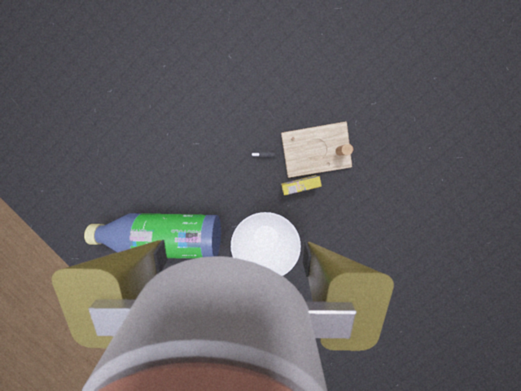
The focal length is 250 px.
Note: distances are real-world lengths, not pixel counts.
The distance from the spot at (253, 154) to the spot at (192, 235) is 15 cm.
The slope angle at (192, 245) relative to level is 7°.
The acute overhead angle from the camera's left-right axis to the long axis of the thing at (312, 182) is 14°.
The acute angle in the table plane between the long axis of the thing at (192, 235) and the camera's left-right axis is 1°.
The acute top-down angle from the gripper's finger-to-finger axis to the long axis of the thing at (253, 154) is 1°.
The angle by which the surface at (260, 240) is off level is 1°.
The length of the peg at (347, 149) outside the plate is 3 cm.
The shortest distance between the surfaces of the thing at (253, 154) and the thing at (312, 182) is 4 cm.
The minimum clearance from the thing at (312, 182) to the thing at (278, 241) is 3 cm.
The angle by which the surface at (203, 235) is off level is 21°.
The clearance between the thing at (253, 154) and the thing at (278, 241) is 8 cm.
